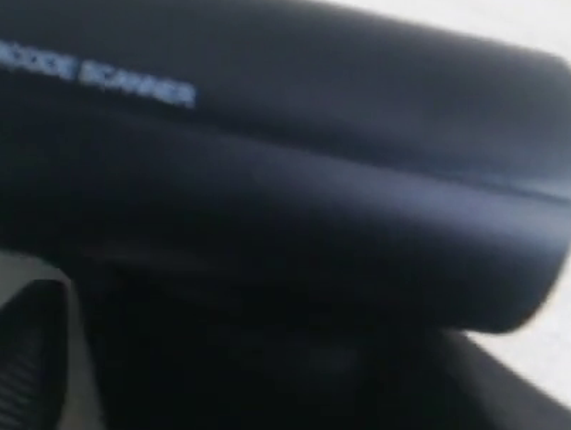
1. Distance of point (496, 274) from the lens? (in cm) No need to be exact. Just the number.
9
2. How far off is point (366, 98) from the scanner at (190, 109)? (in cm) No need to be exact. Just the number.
2
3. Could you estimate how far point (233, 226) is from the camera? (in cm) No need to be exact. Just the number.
8
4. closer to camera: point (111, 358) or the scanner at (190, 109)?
scanner at (190, 109)
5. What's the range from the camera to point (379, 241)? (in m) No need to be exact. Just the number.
0.09
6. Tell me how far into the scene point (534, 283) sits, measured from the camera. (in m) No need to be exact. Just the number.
0.09
